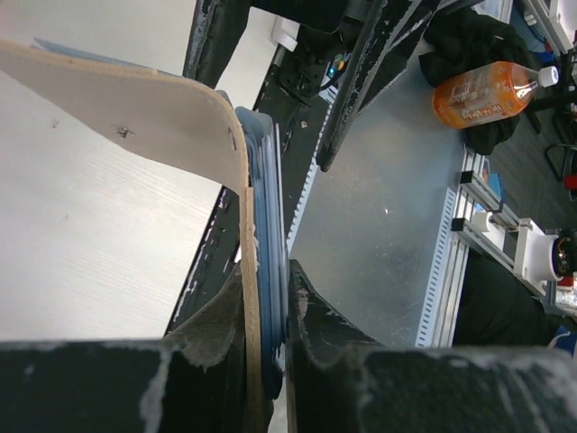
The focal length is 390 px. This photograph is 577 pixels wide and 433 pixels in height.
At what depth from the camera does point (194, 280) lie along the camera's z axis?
45.5cm

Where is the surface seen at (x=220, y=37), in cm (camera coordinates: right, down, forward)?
(-2.3, -6.1, 13.1)

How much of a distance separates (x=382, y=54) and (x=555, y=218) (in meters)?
4.201

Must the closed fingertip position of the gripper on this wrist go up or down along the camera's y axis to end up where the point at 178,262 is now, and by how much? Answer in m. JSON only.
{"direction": "down", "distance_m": 0.033}

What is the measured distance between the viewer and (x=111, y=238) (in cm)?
39.9

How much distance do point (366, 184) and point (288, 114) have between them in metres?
0.188

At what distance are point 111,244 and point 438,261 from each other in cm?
61.7

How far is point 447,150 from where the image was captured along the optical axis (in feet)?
2.704

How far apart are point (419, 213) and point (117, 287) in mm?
556

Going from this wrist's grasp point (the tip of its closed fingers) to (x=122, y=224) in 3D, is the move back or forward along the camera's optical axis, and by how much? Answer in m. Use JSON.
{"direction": "forward", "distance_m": 0.258}

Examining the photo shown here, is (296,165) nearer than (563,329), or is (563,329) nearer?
(296,165)

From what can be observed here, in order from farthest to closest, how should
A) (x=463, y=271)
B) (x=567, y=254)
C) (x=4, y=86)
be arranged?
(x=567, y=254), (x=463, y=271), (x=4, y=86)

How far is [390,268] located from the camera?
0.683 metres

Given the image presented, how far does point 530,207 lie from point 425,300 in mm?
3005

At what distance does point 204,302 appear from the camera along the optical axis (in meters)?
0.461

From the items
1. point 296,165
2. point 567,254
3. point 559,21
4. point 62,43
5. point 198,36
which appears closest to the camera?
point 198,36

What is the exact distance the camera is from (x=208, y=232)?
471mm

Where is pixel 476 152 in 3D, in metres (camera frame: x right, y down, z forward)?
(0.420, -0.143, 0.887)

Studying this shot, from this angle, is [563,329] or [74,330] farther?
[563,329]

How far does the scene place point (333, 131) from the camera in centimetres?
12.2

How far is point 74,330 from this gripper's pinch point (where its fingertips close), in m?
0.316

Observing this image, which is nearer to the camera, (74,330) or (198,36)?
(198,36)

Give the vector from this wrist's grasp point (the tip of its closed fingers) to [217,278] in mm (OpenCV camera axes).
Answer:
(-80, 56, 325)

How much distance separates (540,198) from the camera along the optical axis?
3.367 meters

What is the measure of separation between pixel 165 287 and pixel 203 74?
34.9 cm

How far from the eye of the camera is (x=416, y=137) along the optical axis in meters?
0.757

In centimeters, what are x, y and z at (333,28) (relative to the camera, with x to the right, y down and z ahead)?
(2.0, -8.4, 17.5)
